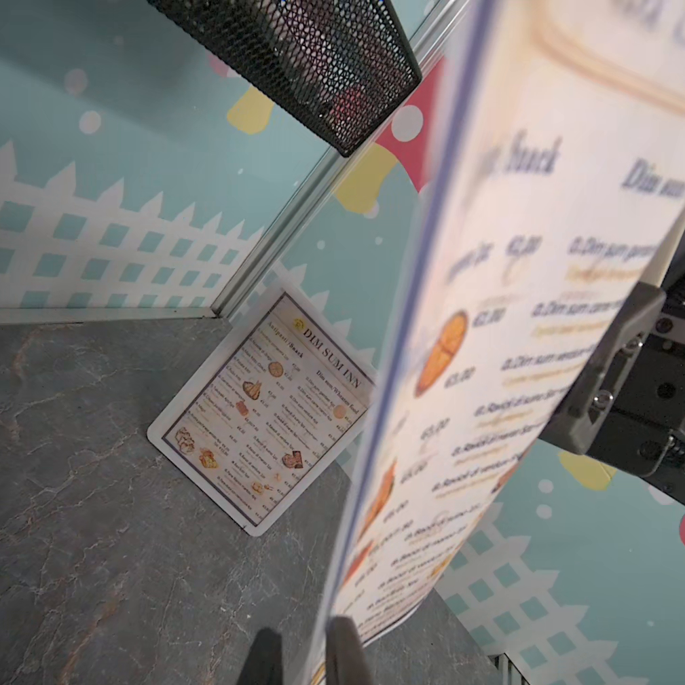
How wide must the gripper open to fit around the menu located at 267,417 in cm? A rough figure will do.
21 cm
